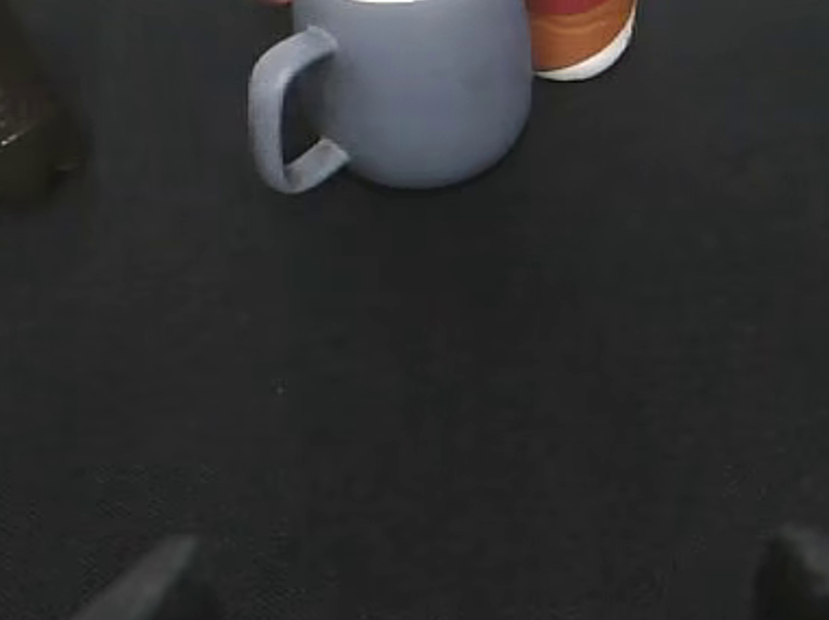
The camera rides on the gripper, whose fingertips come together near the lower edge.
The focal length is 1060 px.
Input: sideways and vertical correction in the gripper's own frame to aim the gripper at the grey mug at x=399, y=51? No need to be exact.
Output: 2 centimeters left / 4 centimeters up.
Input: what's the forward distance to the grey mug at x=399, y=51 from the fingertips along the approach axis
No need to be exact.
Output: Around 20 centimeters.
